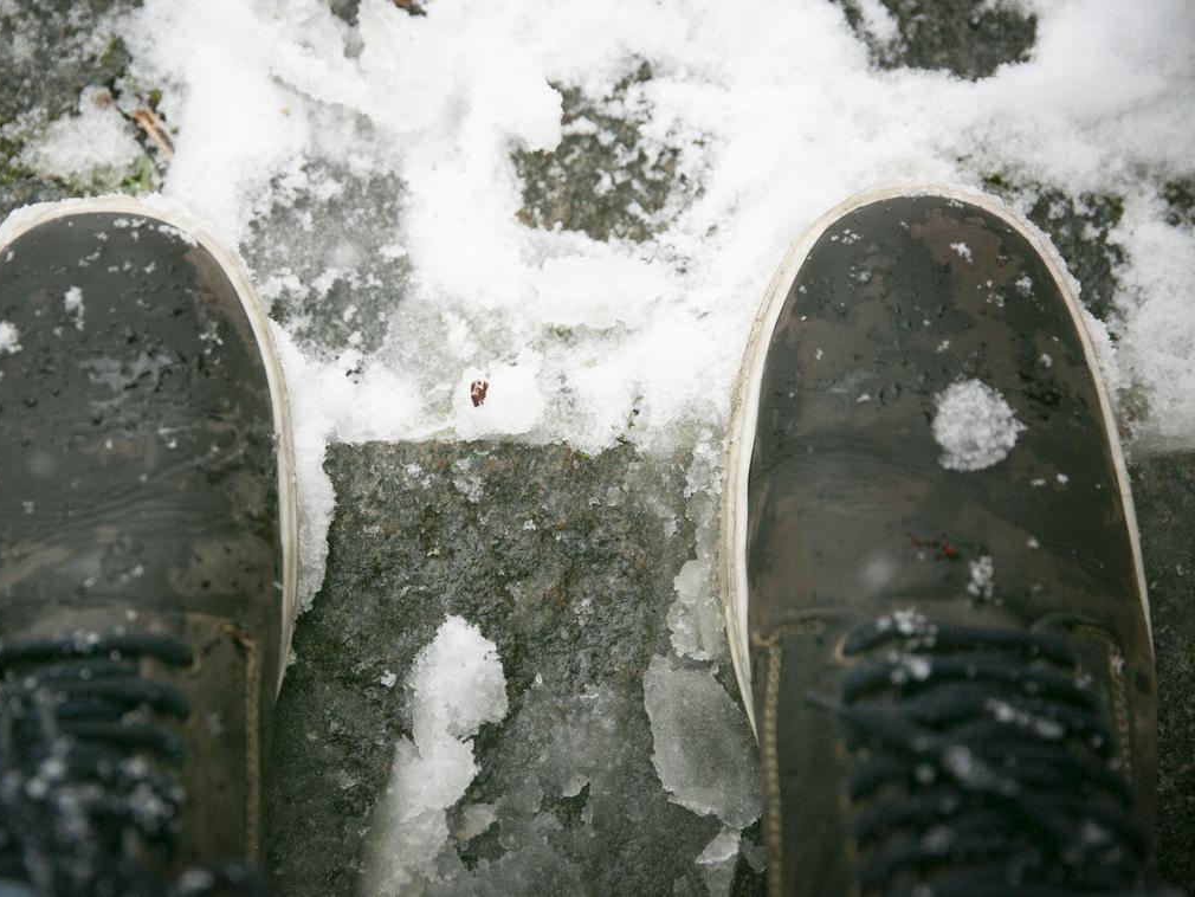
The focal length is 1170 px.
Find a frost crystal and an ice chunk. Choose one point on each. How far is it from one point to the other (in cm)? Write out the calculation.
Frost crystal: at (974, 426), depth ≈ 29.7 cm
Ice chunk: at (701, 744), depth ≈ 32.7 cm
Gap across the image ≈ 10.8 cm
Depth gap = 32.7 - 29.7 = 3.0 cm
Distance = √(gap across the image² + depth gap²) = √(10.8² + 3.0²) = 11.2 cm
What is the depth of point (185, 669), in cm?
28.7
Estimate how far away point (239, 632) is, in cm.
29.7
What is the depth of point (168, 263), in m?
0.31
